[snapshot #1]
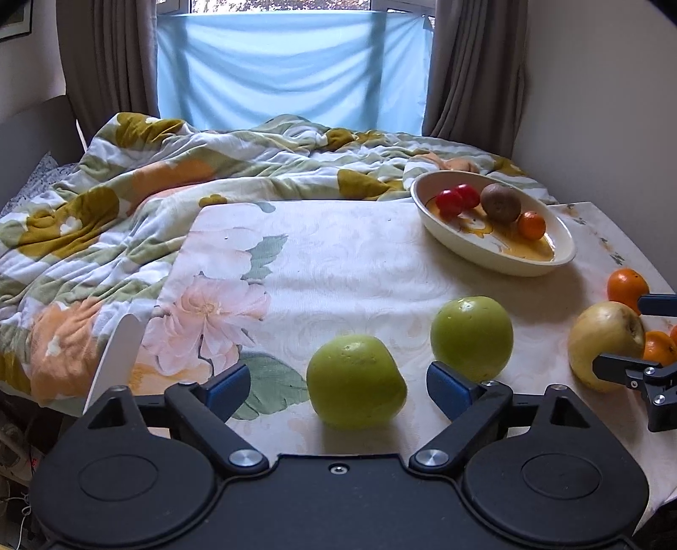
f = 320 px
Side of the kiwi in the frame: right.
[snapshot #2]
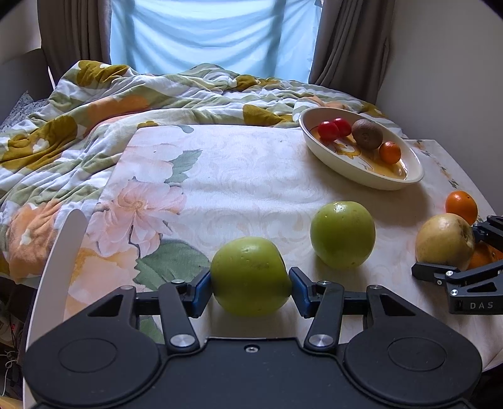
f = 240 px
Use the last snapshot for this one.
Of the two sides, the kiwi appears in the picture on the right.
